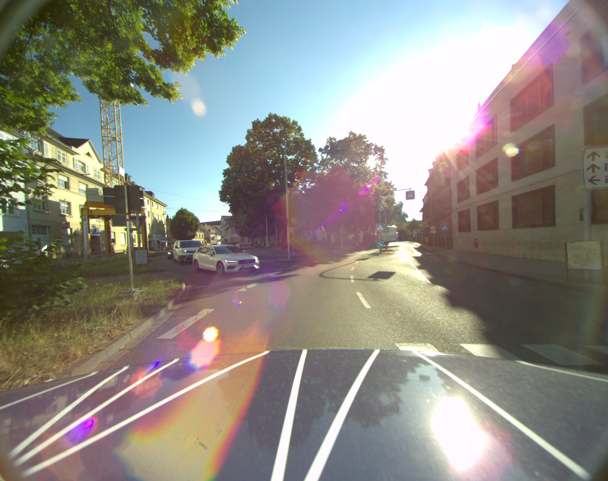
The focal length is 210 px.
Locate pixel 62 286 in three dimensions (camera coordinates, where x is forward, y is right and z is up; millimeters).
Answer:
(3850, -4375, -791)

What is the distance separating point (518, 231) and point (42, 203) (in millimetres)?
20135

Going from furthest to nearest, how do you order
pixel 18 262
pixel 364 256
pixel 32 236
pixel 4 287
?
1. pixel 32 236
2. pixel 364 256
3. pixel 18 262
4. pixel 4 287

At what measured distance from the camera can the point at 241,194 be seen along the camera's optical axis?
25103 mm

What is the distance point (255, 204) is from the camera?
2313cm

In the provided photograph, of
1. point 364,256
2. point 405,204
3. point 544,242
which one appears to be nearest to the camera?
point 544,242

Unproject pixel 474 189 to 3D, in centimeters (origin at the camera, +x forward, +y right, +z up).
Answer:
(1845, 1460, 461)

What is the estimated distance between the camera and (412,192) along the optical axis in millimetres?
20168

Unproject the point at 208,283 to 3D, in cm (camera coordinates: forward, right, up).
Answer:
(882, -399, -167)

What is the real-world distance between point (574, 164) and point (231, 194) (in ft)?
80.5

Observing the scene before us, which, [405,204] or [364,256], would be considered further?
[405,204]

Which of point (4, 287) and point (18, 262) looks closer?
point (4, 287)

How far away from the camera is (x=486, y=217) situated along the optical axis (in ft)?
55.9

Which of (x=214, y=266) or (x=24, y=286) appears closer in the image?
(x=24, y=286)

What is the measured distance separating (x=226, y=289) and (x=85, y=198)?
38987 mm

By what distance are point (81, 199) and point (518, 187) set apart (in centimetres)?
4877

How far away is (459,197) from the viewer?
2174 cm

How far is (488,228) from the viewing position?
54.8ft

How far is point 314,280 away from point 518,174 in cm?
1472

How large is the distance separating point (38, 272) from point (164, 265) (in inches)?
566

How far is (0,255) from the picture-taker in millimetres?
3658

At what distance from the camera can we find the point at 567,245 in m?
10.1

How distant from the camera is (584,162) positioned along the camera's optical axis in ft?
20.9
